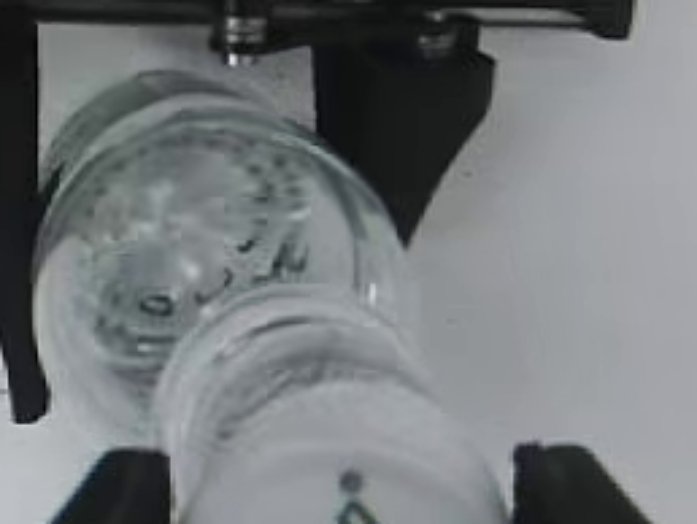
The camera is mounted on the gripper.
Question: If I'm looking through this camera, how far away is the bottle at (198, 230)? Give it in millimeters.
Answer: Somewhere near 197 mm.

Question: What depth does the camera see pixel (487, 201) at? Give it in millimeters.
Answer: Somewhere near 325 mm.

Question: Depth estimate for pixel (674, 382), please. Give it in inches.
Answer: That's 13.5 in.

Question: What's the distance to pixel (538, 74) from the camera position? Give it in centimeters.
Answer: 32.3 cm.

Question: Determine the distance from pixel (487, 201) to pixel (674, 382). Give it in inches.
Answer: 2.8 in

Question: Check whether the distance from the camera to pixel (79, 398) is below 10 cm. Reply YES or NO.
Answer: NO.

